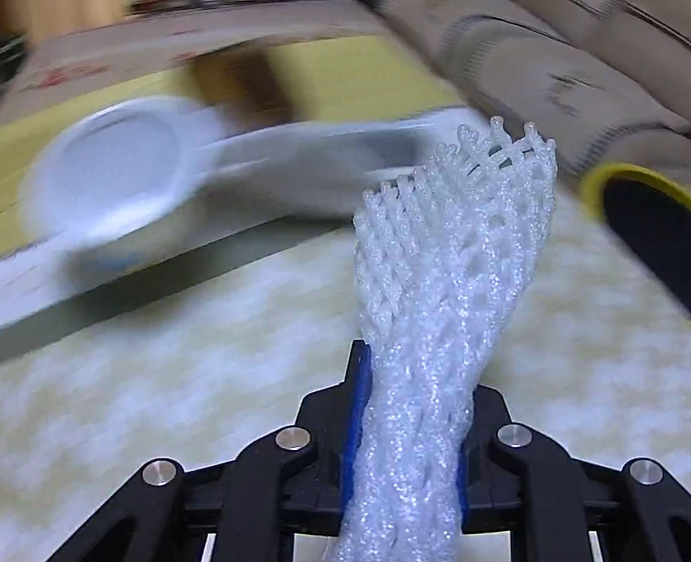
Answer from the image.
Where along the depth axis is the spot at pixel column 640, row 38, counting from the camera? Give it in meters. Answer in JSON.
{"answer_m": 1.148}
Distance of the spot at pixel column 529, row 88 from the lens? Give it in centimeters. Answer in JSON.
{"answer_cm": 109.2}
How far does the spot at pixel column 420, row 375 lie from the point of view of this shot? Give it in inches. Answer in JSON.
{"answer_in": 3.7}
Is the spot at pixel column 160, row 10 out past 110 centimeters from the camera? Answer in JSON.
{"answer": true}
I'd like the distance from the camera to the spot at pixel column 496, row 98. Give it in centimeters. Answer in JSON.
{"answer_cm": 121.3}
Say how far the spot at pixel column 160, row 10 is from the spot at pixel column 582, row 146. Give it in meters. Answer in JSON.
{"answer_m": 2.170}
